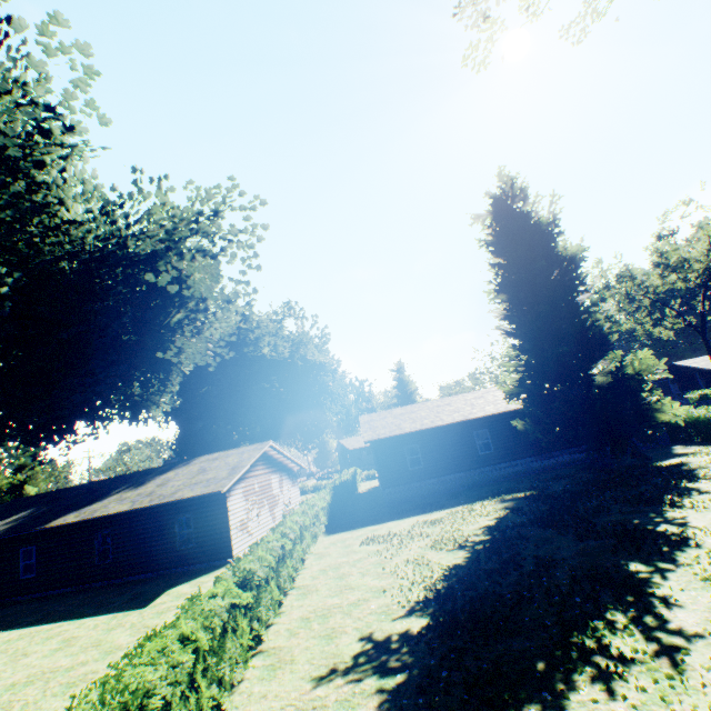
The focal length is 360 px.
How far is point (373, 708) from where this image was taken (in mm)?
5863

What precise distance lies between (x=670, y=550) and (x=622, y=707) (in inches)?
240

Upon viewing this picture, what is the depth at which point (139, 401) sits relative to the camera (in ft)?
58.5

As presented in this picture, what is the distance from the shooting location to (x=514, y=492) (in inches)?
780

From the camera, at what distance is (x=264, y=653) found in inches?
328

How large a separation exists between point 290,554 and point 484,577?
664cm

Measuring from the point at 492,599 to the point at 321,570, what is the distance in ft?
23.5

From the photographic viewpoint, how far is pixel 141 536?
62.5ft

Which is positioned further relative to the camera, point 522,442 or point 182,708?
point 522,442

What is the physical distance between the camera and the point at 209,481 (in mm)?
18984

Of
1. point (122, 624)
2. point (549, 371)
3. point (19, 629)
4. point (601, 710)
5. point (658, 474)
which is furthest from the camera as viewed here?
point (549, 371)

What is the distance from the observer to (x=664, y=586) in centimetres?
756

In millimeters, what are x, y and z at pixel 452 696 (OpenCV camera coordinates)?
(1573, 5511, 5754)

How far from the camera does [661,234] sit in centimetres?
3741

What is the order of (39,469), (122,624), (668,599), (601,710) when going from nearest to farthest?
(601,710) → (668,599) → (122,624) → (39,469)

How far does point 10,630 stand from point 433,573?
17.5 metres

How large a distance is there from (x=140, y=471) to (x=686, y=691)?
1122 inches

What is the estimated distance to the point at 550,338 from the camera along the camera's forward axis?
73.8 feet

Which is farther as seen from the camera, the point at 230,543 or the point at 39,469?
the point at 39,469

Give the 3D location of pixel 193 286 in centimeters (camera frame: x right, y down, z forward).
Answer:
(-658, -283, 1448)

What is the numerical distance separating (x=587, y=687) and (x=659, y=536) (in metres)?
7.01

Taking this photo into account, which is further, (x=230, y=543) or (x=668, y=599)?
(x=230, y=543)

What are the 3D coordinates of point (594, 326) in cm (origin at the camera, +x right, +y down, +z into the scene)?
(1327, -163, 1970)
